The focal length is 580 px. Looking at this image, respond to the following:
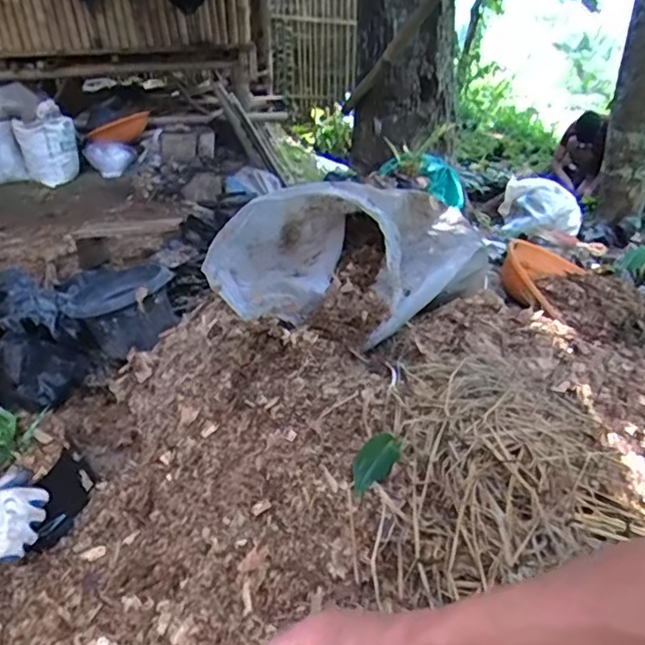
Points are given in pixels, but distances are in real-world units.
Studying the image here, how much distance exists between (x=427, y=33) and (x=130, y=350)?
192.9 cm

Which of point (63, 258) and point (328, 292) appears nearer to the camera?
point (328, 292)

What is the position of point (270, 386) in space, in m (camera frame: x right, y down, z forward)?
(-0.079, 0.097, 0.896)

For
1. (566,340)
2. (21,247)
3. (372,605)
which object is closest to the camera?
(372,605)

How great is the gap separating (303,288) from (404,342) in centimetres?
21.5

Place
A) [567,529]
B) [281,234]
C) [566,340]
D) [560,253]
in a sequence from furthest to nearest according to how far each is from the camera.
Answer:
[560,253], [281,234], [566,340], [567,529]

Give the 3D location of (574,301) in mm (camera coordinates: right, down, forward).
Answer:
(714, -58, 1656)

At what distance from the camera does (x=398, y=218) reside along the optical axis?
128.7 cm

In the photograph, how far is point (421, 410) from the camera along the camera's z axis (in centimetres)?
79.8

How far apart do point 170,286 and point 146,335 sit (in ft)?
1.297

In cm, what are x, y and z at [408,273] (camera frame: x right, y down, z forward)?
(18.1, -10.3, 123.4)

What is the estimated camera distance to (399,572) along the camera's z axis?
0.668m

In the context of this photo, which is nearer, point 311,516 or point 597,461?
point 311,516

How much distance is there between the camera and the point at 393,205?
1251 mm

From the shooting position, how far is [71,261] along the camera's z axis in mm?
2078

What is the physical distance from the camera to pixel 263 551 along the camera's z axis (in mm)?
654

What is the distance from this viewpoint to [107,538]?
35.98 inches

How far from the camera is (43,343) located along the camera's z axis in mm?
1312

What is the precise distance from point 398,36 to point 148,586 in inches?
93.49

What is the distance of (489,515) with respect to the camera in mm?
710

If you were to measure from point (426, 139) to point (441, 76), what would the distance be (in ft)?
0.912

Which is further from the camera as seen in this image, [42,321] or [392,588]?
[42,321]

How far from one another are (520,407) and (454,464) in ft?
0.470
